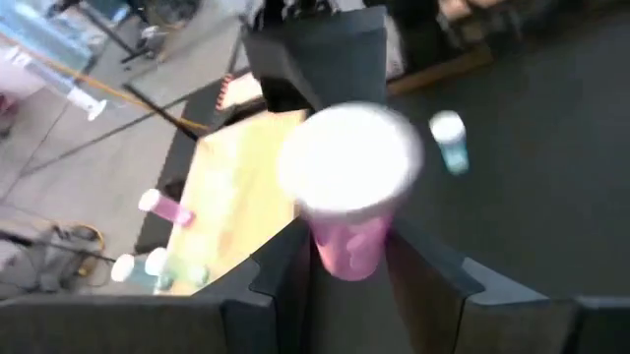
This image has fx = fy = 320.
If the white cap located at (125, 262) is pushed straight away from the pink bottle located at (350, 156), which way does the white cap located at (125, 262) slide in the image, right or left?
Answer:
left
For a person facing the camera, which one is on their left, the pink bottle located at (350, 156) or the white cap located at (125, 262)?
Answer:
the pink bottle
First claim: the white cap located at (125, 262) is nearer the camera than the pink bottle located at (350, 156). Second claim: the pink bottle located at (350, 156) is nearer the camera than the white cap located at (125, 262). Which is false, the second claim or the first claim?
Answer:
the first claim
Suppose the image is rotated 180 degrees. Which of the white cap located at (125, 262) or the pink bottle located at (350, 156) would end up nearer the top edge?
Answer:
the white cap
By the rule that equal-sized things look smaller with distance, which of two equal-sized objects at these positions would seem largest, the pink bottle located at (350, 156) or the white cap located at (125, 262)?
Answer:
the pink bottle
